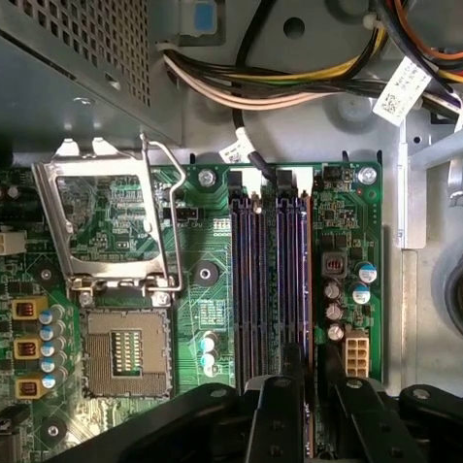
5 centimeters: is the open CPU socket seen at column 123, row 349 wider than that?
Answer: nope
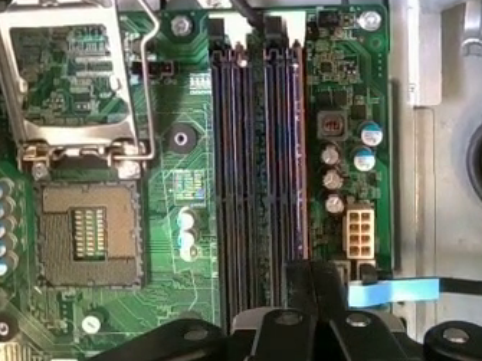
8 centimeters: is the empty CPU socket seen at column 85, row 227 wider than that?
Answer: nope
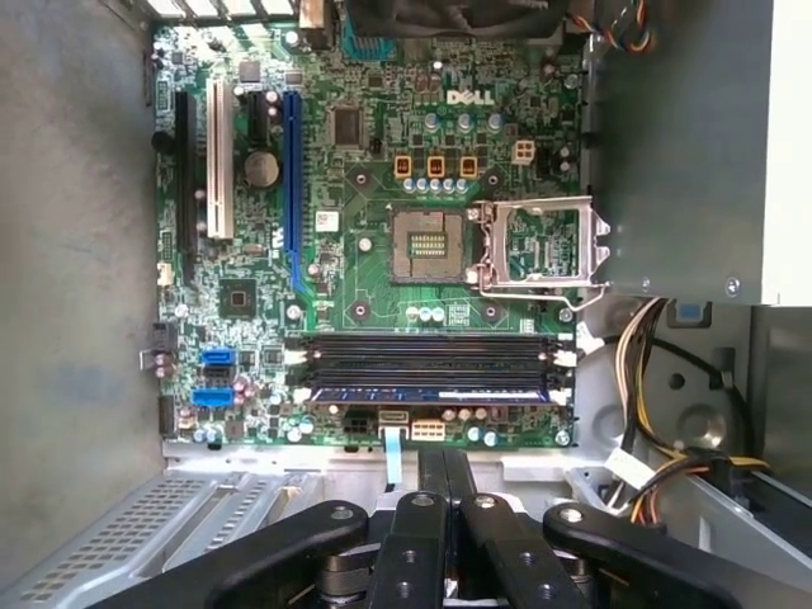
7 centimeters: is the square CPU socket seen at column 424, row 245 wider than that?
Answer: nope
